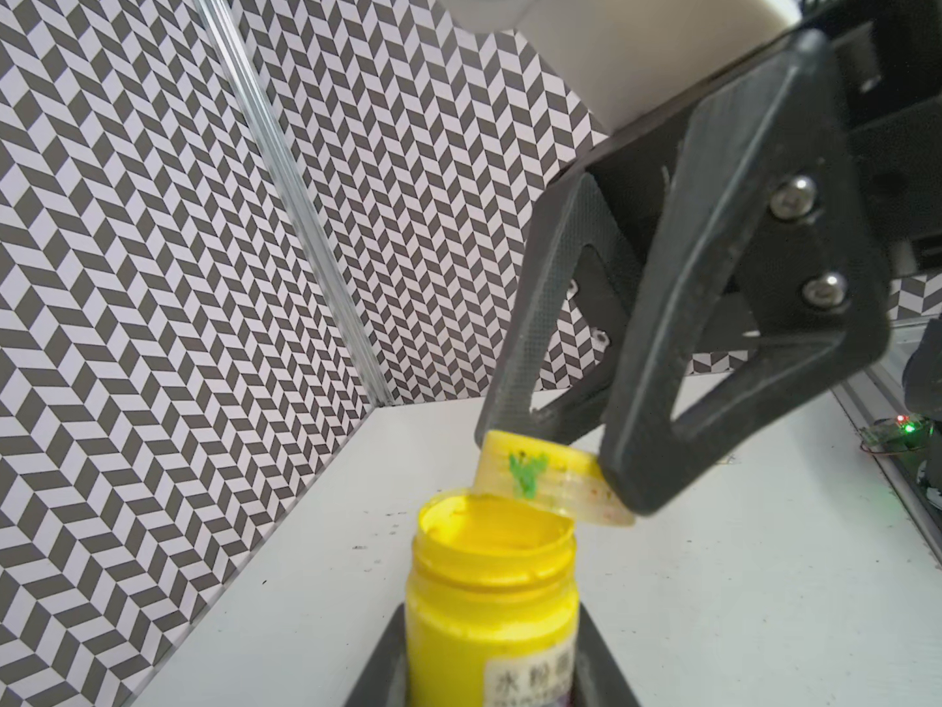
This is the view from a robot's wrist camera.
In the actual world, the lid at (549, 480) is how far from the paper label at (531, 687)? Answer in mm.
Around 30 millimetres.

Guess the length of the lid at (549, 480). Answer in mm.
Around 26 millimetres.

